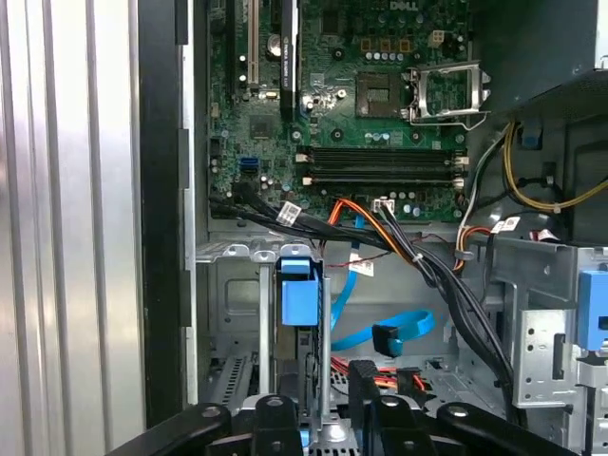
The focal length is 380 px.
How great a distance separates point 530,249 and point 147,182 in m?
0.256

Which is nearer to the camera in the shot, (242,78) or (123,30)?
(242,78)

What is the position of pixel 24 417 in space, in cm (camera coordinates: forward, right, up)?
(37.9, -28.2, -18.8)

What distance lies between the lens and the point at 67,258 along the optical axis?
0.372 meters

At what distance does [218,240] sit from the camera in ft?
1.191

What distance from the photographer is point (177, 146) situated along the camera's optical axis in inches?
7.76

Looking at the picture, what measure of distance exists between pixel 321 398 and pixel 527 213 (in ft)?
0.921

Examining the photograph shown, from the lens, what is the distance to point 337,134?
0.354 meters

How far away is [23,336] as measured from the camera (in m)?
0.374

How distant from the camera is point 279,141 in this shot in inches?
13.86

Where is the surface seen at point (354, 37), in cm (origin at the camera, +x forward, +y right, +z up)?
(35.0, 5.0, 18.2)

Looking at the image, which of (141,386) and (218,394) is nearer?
(218,394)

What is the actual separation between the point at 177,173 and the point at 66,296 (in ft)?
0.860

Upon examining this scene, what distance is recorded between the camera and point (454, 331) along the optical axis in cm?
33.0

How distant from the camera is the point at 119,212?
371 millimetres

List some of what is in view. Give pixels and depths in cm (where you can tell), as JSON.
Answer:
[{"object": "motherboard", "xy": [380, 95], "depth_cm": 35.4}, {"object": "blue data cable", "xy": [389, 332]}, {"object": "disk", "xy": [298, 296], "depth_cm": 22.0}]

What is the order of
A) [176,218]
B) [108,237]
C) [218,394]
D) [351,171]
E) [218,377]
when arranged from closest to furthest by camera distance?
[176,218] < [218,394] < [218,377] < [351,171] < [108,237]

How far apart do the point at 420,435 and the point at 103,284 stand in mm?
362
